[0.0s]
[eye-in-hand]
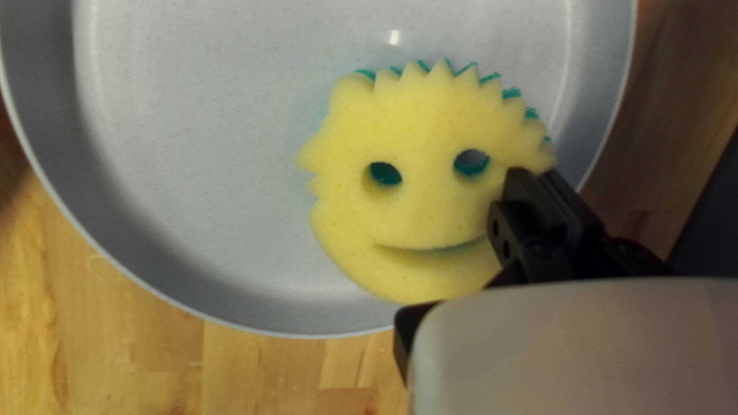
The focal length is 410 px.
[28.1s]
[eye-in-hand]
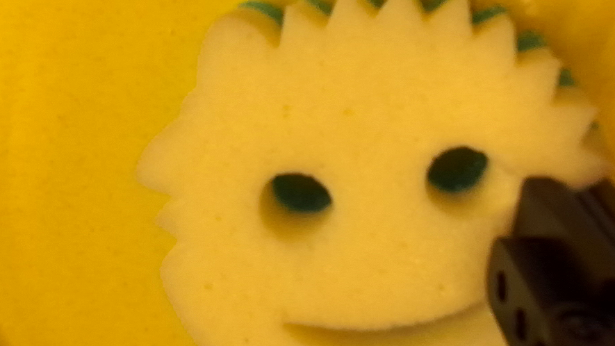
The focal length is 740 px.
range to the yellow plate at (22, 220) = 0.20 m
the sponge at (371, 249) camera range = 0.16 m
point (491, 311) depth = 0.15 m
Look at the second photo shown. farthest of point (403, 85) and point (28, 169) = point (28, 169)
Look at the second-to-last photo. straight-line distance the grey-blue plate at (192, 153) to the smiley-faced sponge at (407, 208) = 0.10 m
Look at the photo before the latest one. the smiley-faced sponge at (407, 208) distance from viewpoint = 0.16 m
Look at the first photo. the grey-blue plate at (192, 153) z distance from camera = 0.18 m
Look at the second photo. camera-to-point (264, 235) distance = 0.16 m
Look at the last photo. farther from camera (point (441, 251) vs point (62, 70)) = point (62, 70)
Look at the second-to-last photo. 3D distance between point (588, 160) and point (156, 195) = 0.21 m
